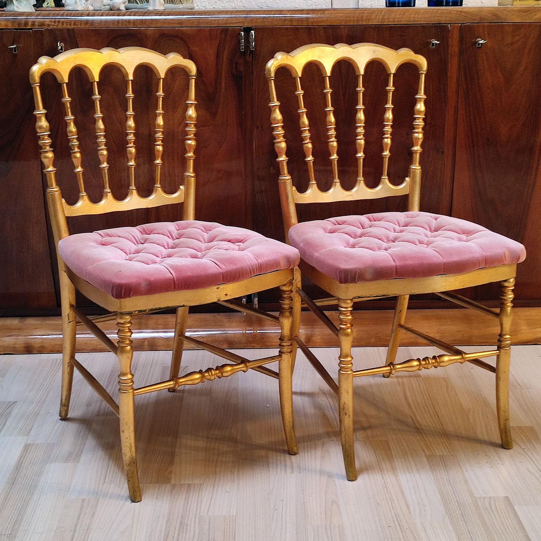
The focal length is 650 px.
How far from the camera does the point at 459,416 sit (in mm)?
1539

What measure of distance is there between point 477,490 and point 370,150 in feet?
3.04

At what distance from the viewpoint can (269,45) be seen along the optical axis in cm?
169

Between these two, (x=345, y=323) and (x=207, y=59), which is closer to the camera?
(x=345, y=323)

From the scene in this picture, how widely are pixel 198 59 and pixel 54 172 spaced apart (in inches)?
21.7

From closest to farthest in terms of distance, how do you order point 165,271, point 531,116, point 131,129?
point 165,271, point 131,129, point 531,116

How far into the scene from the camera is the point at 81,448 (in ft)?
4.64

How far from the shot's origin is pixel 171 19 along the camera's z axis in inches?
65.2

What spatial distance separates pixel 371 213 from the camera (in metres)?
1.86

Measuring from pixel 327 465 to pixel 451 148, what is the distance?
95 cm

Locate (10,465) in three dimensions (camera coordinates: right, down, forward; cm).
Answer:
(-54, 41, 135)

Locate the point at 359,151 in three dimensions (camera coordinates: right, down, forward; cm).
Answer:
(21, -28, 154)

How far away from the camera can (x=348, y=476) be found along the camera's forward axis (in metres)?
1.31

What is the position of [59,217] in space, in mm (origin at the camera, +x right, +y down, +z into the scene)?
(-455, -115, 1389)

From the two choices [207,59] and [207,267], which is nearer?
[207,267]

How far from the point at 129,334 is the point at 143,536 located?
360mm

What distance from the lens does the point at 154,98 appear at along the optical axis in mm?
1726

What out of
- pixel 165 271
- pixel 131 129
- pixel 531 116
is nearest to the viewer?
pixel 165 271

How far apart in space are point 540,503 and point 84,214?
113 cm

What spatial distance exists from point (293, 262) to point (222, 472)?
1.52 ft

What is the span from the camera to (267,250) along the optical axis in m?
1.26

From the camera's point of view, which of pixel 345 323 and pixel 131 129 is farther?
pixel 131 129

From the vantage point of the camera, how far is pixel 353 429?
1418 mm
